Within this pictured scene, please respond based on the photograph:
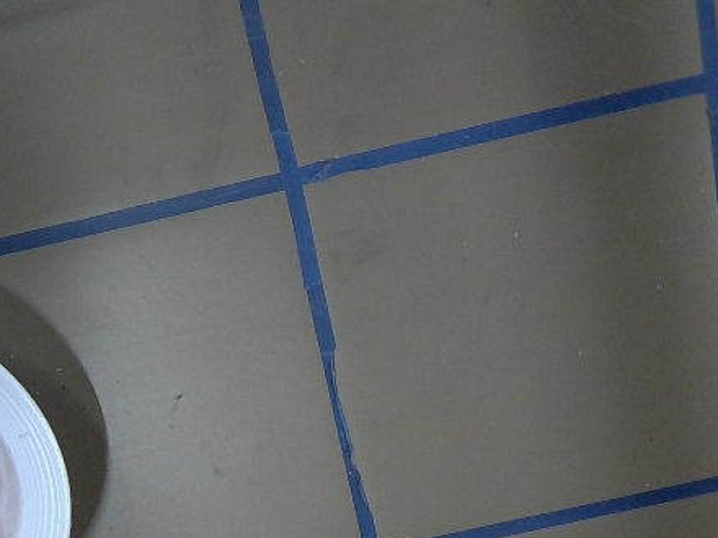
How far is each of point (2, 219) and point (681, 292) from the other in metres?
0.391

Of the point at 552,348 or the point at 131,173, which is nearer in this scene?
the point at 131,173

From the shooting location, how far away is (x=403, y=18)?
41.7 centimetres

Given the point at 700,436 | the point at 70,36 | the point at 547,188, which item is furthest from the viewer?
the point at 700,436

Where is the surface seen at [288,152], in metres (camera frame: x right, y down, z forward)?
(-0.040, -0.065, 0.424)

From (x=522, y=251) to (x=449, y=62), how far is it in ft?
0.371

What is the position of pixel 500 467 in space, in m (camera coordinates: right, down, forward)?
(0.086, 0.121, 0.464)

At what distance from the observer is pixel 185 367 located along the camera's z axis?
43.9 centimetres

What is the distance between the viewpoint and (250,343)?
439mm

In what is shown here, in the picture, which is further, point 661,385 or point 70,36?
point 661,385

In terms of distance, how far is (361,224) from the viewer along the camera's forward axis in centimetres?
43.3

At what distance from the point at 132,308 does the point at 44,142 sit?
0.104 m

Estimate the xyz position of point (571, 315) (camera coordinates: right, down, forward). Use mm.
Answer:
(124, 27, 451)

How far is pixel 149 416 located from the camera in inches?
17.41

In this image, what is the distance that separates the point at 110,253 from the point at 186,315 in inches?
2.20

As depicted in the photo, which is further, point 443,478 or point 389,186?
point 443,478

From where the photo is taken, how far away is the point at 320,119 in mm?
422

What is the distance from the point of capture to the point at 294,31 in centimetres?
41.4

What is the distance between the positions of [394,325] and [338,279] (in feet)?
0.139

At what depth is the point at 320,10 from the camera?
41.3cm

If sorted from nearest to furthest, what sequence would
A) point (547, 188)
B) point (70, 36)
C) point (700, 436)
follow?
point (70, 36)
point (547, 188)
point (700, 436)

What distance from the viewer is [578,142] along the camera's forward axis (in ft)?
1.427

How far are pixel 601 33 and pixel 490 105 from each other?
69mm
